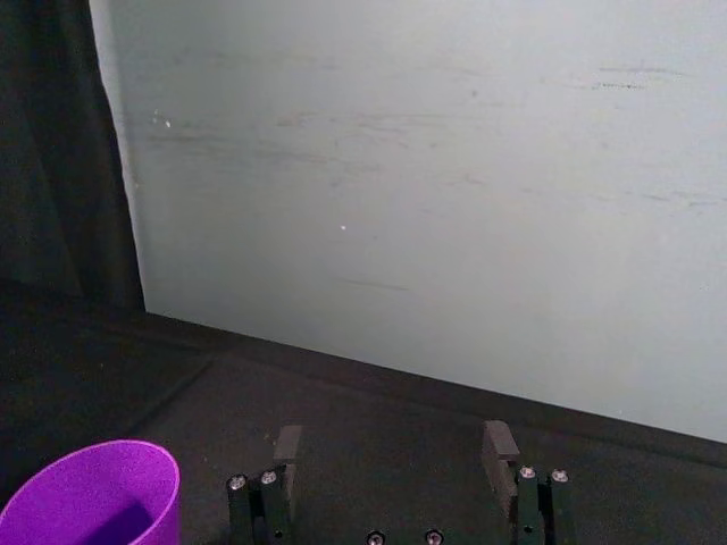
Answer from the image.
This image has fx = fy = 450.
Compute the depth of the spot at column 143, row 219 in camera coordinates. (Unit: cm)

84.5 cm

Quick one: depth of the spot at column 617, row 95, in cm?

54.4 cm

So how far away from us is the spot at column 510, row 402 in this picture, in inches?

15.1 in

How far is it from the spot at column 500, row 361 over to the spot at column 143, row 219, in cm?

69.3 cm

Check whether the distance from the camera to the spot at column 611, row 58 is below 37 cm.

no

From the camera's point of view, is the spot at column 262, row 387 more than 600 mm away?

no

